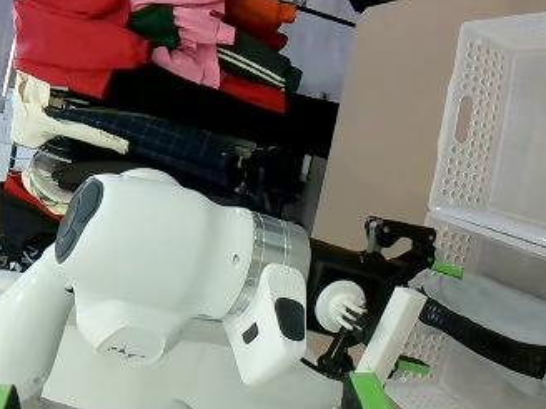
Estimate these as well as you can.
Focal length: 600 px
In terms of distance to the camera, between point [225, 233] and point [528, 286] the larger belongs to point [528, 286].
The depth at point [127, 182] is 0.410 meters.
The distance of point [461, 323] from point [500, 389] is about 0.119 meters.
Of point [500, 389] and point [310, 93], the one in front from the camera's view is point [500, 389].
